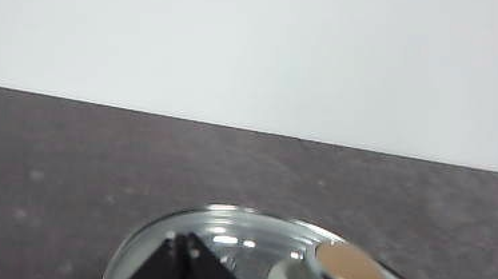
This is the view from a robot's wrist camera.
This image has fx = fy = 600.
how much sideways and how much vertical for the gripper to target the lid near (279, 271)
Reply in plain English.

Shift 53 millimeters to the right and 117 millimeters down.

